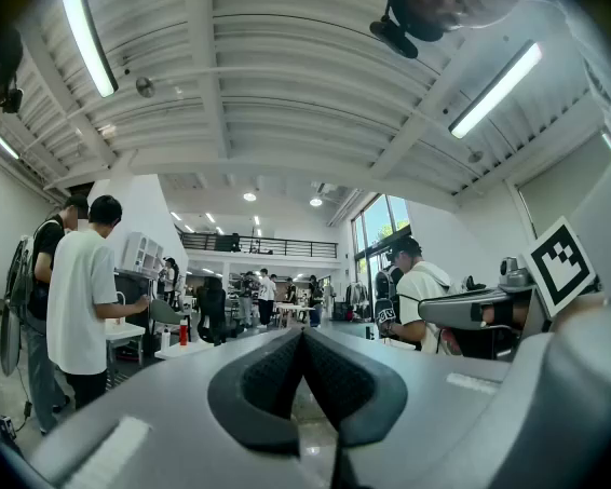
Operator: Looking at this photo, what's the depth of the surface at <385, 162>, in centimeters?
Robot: 177.5 cm
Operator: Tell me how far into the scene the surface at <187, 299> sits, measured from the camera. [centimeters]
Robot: 503.4 cm
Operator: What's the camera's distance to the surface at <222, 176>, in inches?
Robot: 260.3 in
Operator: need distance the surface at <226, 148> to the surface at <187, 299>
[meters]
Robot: 5.805 m
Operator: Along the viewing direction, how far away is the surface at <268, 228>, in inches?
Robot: 306.2 in
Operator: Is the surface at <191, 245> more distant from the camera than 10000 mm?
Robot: No
